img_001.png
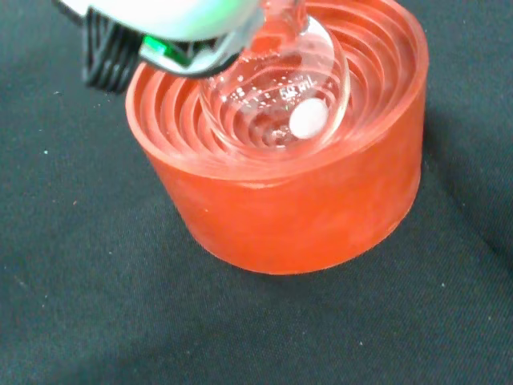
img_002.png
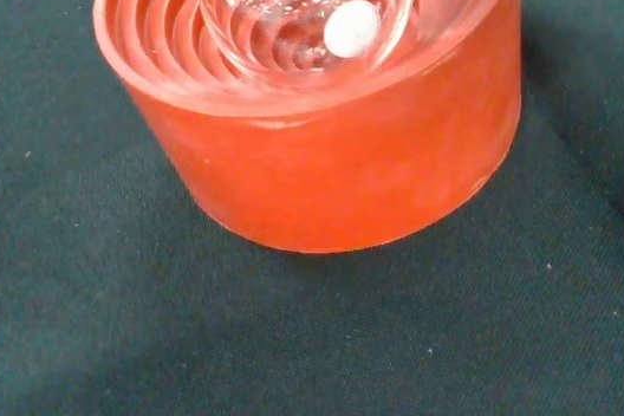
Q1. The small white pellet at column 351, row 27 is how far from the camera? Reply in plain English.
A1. Judging by eye, the small white pellet at column 351, row 27 is 147 millimeters from the camera.

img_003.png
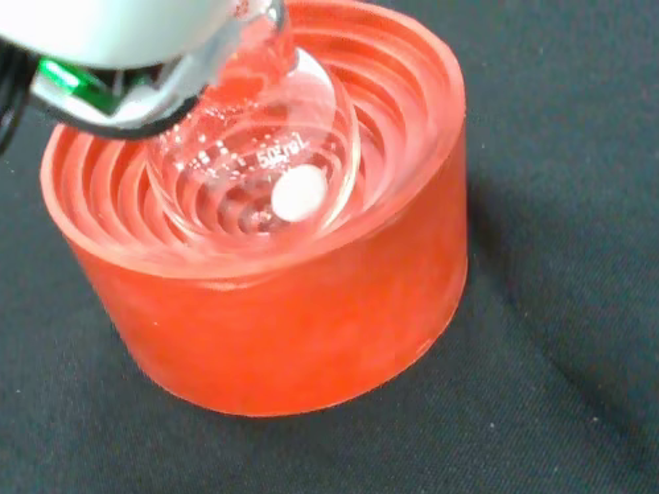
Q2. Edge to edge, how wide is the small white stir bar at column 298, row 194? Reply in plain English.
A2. Edge to edge, the small white stir bar at column 298, row 194 spans 13 millimeters.

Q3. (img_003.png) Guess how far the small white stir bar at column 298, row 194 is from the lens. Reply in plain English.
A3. Seen from the camera, the small white stir bar at column 298, row 194 lies at a depth of 166 millimeters.

